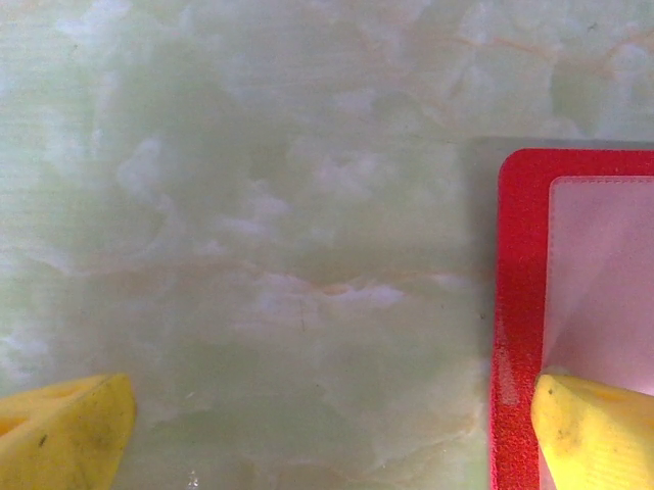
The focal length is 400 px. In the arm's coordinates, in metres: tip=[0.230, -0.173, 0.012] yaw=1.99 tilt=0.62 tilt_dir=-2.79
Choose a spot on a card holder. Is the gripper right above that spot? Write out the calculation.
Card holder: at (519, 306)
Where the gripper would land: (331, 368)
Offset right in the image ≈ 0.043 m
Offset up in the image ≈ 0.016 m
Image right, in the arm's axes = (cos(yaw), sin(yaw)) = (cos(1.99), sin(1.99)) = (-0.407, 0.913)
Image up, in the arm's axes = (-sin(yaw), cos(yaw)) = (-0.913, -0.407)
Move = offset right * image right + offset up * image up = 0.043 * (-0.407, 0.913) + 0.016 * (-0.913, -0.407) = (-0.032, 0.033) m
Target = tip + move = (0.230, -0.173) + (-0.032, 0.033) = (0.198, -0.140) m
Length of the move = sqrt((-0.032)^2 + 0.033^2) = 0.046 m
Lined up (within 0.02 m)? 0.046 >= 0.02, so no
